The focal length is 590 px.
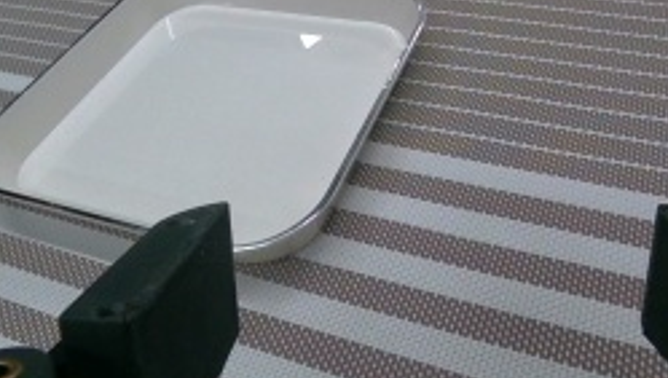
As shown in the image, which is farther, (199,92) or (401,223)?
(199,92)

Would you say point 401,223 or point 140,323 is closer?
point 140,323

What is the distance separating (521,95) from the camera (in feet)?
0.746

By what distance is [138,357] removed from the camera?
0.219 ft

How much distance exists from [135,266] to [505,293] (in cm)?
12.5

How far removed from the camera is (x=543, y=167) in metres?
0.202

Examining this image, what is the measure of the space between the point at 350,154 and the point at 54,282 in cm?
11.2

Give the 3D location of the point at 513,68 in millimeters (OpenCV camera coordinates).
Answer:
(76, -51, 239)

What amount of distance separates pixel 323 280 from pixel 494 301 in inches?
2.17

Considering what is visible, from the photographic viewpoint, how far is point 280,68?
10.55 inches

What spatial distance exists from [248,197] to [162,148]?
5.1 cm

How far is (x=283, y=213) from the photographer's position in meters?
0.212

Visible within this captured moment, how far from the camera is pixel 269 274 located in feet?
0.641

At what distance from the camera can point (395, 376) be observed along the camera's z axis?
0.537ft

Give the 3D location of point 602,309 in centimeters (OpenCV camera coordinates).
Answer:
(7.9, 3.5, 16.3)

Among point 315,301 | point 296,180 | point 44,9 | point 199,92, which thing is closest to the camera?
point 315,301

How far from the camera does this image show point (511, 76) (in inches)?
9.31

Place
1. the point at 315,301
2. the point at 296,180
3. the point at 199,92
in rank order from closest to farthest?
the point at 315,301, the point at 296,180, the point at 199,92

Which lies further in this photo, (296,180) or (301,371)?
(296,180)

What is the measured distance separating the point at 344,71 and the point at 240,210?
0.082 m

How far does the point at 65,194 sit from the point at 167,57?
8.6 centimetres

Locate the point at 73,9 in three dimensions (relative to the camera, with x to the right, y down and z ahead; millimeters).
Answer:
(-142, -99, 338)

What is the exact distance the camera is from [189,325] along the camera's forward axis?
0.260ft
